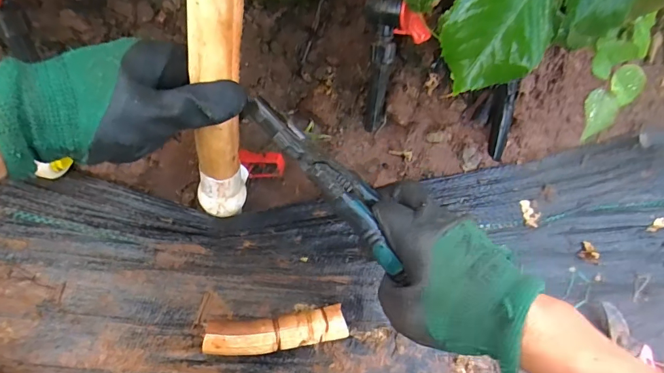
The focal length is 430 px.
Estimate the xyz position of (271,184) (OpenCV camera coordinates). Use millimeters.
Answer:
(-60, -2, 424)

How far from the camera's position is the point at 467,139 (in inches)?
17.26

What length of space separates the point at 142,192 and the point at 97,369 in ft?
0.580

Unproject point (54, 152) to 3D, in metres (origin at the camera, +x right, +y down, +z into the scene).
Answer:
(-0.152, -0.018, 0.237)

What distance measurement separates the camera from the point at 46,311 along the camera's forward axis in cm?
41.5

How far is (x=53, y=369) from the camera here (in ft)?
1.344

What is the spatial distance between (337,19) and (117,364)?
391 millimetres

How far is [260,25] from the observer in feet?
1.280

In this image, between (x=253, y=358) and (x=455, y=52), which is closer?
(x=455, y=52)

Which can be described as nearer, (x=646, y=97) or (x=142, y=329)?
(x=142, y=329)

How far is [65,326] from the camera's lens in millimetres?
415

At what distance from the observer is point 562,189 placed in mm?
471

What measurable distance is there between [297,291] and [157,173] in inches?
7.05

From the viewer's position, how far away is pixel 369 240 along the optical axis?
297 mm

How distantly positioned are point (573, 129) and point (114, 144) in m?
0.451

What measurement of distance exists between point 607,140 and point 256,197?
1.336 ft

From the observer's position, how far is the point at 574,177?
47.6cm

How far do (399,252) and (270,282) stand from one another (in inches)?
7.29

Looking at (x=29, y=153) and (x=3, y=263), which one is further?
(x=3, y=263)

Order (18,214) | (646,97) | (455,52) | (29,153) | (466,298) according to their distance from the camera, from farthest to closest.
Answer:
(646,97)
(18,214)
(466,298)
(29,153)
(455,52)

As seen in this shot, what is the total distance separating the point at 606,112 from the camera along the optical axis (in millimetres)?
282

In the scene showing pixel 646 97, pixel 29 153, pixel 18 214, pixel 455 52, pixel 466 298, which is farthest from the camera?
pixel 646 97

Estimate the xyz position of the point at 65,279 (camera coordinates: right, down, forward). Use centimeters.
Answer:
(-25.8, 9.0, 41.6)
